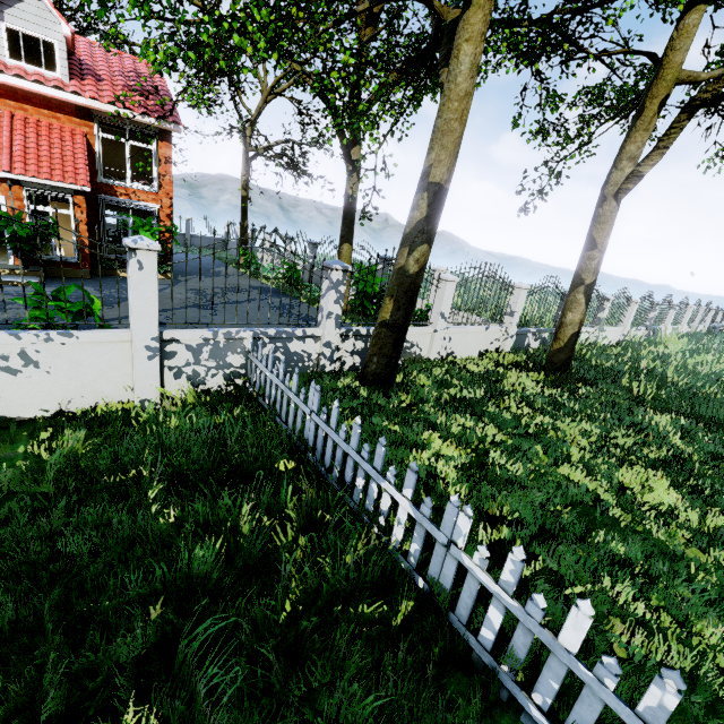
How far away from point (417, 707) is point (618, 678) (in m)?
1.34

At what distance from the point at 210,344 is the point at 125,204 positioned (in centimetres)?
1361

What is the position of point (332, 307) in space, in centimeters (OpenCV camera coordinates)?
(-60, -109, 719)

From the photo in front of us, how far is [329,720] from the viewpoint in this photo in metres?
2.43

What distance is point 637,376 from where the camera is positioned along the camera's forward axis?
10.7 meters

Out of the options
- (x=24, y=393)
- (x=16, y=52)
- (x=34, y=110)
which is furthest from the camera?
(x=16, y=52)

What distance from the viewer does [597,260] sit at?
860cm

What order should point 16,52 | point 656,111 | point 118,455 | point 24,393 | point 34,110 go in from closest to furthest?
1. point 118,455
2. point 24,393
3. point 656,111
4. point 34,110
5. point 16,52

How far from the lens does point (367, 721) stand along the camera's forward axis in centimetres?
245

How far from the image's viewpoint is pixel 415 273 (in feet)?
21.5

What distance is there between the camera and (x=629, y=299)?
16.3m

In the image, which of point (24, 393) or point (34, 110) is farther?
point (34, 110)

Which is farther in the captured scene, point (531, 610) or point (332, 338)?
point (332, 338)

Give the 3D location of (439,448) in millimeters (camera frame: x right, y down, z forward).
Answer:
(1116, 1247, 5215)

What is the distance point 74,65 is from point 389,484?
20.4 metres

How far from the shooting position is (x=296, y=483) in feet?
14.7

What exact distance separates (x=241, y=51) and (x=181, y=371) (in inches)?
245

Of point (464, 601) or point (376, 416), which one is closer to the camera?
point (464, 601)

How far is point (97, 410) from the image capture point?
5.43 m

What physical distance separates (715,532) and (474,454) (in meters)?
2.97

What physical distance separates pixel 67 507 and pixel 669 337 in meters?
25.8

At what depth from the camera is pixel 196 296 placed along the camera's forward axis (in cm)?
1400

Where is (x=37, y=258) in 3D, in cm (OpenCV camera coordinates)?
(-1159, -370, 1295)
